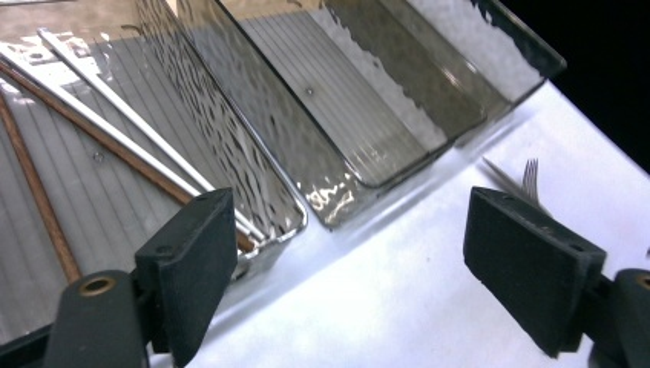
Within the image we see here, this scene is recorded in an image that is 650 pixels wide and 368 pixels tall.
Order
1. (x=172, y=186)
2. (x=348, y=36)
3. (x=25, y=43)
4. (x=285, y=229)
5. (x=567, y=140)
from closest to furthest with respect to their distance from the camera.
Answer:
1. (x=285, y=229)
2. (x=172, y=186)
3. (x=25, y=43)
4. (x=348, y=36)
5. (x=567, y=140)

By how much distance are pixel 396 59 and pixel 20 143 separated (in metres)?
0.309

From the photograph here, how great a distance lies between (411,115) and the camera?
341mm

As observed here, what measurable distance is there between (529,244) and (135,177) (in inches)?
9.57

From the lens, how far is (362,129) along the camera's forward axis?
0.332 m

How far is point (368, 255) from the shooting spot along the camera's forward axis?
10.63 inches

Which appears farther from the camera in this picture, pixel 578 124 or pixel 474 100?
pixel 578 124

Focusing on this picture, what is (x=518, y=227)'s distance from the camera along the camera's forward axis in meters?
0.077

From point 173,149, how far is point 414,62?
22.7cm

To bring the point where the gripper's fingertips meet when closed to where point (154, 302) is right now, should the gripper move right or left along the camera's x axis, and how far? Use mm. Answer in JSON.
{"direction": "left", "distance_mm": 43}

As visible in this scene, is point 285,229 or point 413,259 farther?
point 413,259

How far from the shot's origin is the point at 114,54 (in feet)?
0.918

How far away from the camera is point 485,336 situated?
0.883 feet

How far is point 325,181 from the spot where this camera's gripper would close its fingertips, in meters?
0.124

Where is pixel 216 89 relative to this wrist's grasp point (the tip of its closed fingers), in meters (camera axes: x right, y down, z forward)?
(-0.078, -0.068, 0.098)

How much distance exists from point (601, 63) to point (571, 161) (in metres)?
0.612

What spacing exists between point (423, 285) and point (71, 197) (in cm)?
26.5

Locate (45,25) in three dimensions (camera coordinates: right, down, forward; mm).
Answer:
(-221, -126, 261)

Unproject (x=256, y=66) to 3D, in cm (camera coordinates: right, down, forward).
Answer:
(-4.9, -8.6, 24.2)

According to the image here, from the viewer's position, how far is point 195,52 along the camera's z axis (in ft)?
0.706

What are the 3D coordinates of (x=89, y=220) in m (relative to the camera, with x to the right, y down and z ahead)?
(-0.152, 0.023, 0.213)

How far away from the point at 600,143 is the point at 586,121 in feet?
0.125

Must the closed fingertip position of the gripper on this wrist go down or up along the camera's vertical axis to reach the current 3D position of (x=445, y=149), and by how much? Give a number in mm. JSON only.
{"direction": "up", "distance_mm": 34}

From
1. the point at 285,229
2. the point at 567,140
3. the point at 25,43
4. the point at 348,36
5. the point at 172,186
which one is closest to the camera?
the point at 285,229

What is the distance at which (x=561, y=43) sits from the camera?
0.856 m

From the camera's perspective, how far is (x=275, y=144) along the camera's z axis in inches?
10.64

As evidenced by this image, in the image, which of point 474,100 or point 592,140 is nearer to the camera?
point 474,100
